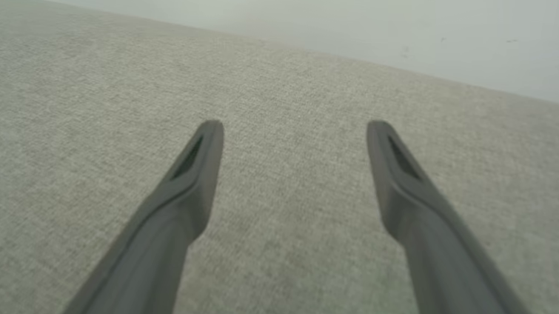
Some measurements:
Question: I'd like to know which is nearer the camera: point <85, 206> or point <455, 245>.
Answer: point <455, 245>

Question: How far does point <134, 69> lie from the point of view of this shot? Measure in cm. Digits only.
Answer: 25.2

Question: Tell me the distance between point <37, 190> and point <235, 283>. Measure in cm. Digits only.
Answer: 9.6

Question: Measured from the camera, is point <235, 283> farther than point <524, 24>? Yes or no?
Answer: no

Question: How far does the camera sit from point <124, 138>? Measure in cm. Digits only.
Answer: 18.3

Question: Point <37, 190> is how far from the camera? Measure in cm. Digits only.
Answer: 15.4

